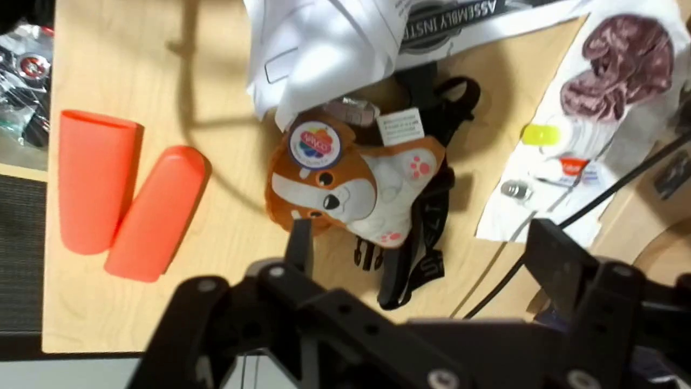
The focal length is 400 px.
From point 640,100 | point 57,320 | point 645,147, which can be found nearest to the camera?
point 57,320

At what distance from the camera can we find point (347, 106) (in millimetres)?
304

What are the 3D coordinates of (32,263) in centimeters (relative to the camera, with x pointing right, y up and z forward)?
(-87.7, -19.0, 110.5)

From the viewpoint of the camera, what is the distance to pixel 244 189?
12.80 inches

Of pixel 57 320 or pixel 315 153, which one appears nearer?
pixel 315 153

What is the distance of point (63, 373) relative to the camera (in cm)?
109.6

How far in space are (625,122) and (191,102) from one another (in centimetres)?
42.8

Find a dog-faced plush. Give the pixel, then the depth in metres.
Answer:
(329, 192), 0.279 metres

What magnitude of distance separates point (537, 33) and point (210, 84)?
27.4 cm

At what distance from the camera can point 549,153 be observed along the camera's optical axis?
15.40 inches

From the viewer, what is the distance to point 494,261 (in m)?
0.464

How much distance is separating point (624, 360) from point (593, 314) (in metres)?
0.017

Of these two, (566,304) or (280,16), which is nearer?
(566,304)

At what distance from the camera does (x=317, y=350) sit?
97 mm

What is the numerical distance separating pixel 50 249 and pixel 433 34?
336mm

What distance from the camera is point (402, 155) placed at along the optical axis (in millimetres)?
298

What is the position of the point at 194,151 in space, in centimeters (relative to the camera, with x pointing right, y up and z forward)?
(-11.5, 3.3, 29.6)

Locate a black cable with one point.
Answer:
(502,284)

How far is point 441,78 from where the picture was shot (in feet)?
1.093
